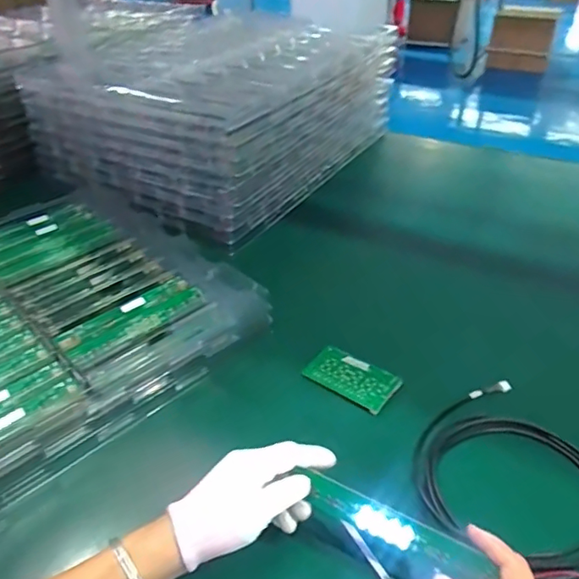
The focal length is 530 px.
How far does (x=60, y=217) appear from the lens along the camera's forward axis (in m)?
0.84

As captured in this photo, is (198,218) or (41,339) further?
(198,218)

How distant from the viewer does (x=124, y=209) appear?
2.981 ft

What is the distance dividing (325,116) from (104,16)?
72.0 cm

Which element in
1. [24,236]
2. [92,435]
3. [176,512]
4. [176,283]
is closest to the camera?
[176,512]

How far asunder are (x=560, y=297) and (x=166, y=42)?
94.4 cm

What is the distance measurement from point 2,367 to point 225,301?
265 mm

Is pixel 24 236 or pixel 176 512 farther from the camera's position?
pixel 24 236

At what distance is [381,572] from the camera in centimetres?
45.8

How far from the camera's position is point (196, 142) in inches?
31.48

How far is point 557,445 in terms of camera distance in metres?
0.56

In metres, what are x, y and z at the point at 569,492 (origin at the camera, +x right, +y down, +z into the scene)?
(0.267, 0.193, 0.512)

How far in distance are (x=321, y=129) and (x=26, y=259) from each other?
559mm

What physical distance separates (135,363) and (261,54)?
2.406 ft

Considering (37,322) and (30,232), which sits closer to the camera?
(37,322)

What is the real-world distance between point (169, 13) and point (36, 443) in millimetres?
1179

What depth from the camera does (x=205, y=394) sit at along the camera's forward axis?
2.114 ft

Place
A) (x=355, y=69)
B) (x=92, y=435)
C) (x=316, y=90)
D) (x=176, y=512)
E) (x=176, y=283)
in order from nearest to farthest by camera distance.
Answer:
1. (x=176, y=512)
2. (x=92, y=435)
3. (x=176, y=283)
4. (x=316, y=90)
5. (x=355, y=69)

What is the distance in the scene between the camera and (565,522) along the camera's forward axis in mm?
491

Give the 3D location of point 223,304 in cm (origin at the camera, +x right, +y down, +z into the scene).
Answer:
(-8.5, 1.9, 69.3)

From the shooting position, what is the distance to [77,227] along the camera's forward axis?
81.9cm

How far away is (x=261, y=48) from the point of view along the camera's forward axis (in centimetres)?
107.1

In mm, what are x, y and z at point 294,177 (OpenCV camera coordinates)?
(8, -202, 953)
